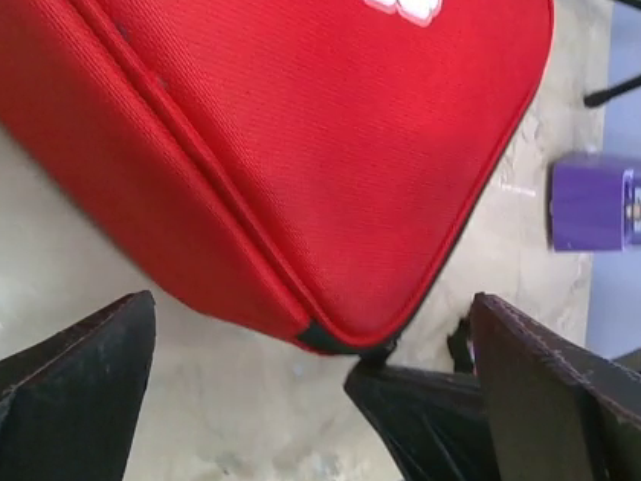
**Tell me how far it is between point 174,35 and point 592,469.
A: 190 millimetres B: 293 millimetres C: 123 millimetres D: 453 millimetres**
C

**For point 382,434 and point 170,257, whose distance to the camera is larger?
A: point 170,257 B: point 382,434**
B

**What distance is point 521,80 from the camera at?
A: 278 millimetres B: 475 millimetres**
A

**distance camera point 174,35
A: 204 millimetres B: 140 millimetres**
B

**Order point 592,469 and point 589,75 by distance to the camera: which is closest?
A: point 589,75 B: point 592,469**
B

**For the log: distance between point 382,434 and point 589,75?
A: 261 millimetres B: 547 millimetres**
B

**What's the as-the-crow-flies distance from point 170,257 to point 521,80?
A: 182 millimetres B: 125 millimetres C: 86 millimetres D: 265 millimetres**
A

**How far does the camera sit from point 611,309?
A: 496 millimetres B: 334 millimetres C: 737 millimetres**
C

